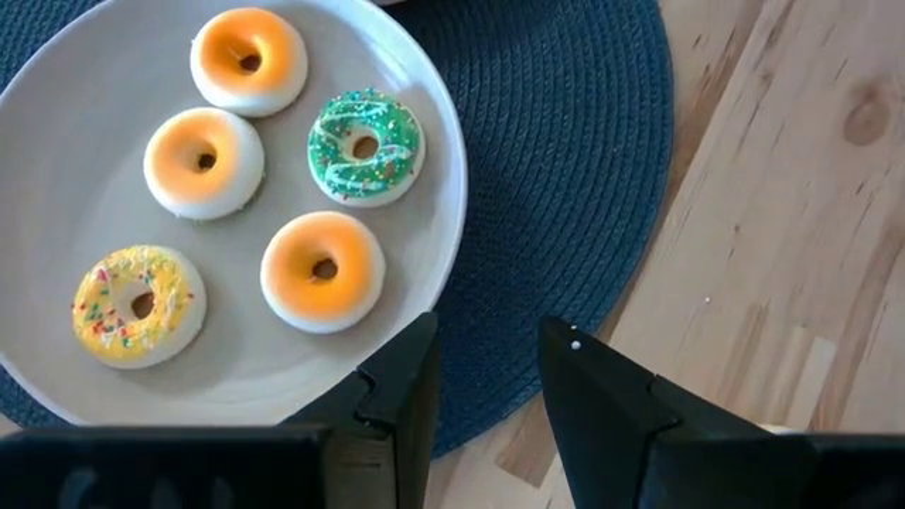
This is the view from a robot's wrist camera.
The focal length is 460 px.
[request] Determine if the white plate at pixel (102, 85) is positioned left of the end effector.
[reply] Yes.
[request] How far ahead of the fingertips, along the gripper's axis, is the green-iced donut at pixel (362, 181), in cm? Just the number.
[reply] 8.7
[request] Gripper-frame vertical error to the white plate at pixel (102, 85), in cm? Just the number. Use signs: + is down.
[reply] -5.9
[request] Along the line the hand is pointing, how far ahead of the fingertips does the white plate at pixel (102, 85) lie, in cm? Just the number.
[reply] 12.2
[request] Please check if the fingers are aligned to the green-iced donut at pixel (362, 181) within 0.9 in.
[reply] No.
